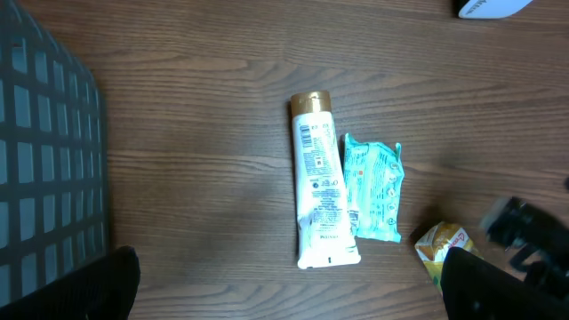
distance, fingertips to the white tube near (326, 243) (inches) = 10.1
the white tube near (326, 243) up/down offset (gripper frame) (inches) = down: 6.5
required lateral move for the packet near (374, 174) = right
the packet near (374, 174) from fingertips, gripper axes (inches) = right: 4.3, down: 3.9, forward: 9.5
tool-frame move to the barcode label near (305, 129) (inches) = right: 0.9, down: 1.6, forward: 9.6
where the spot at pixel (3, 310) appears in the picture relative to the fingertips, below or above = below
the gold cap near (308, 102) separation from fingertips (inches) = 10.2
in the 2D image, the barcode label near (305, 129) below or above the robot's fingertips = above
